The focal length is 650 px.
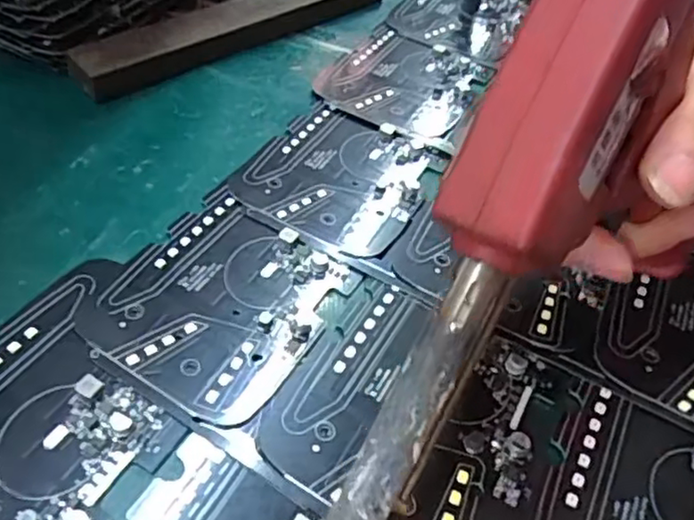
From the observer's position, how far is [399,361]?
9.09 inches

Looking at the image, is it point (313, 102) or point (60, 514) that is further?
point (313, 102)

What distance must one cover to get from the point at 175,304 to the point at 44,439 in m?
0.063

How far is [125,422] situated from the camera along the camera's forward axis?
0.658ft

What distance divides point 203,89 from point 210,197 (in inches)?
3.23

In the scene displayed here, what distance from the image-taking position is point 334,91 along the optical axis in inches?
13.24

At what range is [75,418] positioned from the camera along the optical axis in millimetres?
199

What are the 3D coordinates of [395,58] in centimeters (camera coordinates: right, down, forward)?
(2.7, -11.7, 37.0)

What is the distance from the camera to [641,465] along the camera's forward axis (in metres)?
0.219

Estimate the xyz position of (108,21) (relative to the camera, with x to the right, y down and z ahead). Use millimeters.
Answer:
(-128, -128, 329)

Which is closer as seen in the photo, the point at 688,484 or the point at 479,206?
the point at 479,206

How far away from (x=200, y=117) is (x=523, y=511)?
218 millimetres

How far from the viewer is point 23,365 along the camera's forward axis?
207 millimetres

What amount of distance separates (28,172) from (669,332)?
10.50 inches

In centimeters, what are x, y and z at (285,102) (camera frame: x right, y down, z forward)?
(-3.2, -8.2, 32.9)

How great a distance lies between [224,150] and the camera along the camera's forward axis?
29.8 centimetres

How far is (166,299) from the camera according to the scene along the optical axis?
9.20 inches

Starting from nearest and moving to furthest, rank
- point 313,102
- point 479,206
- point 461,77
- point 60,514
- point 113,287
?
point 479,206 → point 60,514 → point 113,287 → point 313,102 → point 461,77

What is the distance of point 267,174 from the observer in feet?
0.940

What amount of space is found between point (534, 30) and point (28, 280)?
0.631 feet

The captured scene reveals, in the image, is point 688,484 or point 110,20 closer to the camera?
point 688,484

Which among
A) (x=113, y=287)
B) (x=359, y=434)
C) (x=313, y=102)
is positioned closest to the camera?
(x=359, y=434)

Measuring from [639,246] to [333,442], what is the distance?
0.115 metres
